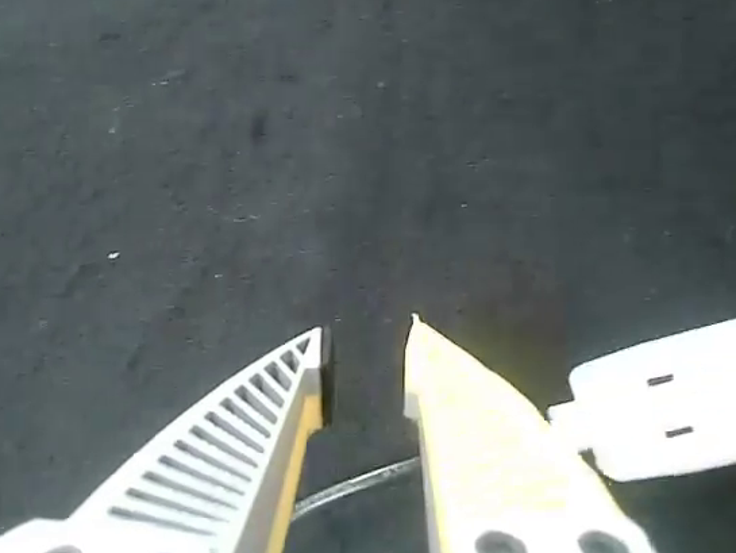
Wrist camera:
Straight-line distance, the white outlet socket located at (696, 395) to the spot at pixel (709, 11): 4.3 in.
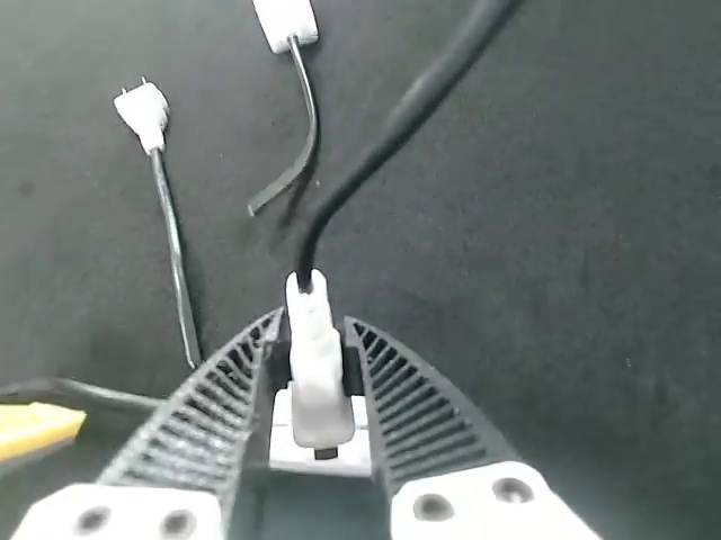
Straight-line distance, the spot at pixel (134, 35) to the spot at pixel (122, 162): 5.0 in.
